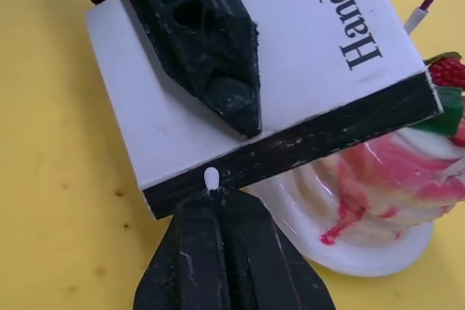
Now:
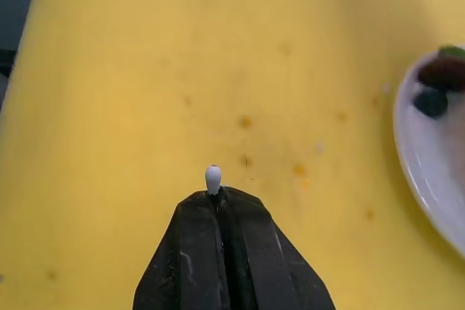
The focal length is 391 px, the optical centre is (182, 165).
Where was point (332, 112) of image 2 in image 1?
hidden
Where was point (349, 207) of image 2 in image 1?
hidden
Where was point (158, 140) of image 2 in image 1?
[56, 256]
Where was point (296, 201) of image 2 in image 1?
hidden
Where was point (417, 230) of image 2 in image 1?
hidden
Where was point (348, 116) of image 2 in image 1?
hidden
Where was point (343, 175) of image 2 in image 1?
hidden
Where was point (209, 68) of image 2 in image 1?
[89, 174]
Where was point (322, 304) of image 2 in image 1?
on the gripper
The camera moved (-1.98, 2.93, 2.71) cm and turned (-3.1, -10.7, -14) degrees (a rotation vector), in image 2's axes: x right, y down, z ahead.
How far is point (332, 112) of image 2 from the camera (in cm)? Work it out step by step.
In image 1: hidden, so can't triangulate
Depth ≈ 17.6 cm
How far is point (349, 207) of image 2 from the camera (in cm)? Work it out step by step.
In image 1: hidden, so can't triangulate
Depth ≈ 16.4 cm
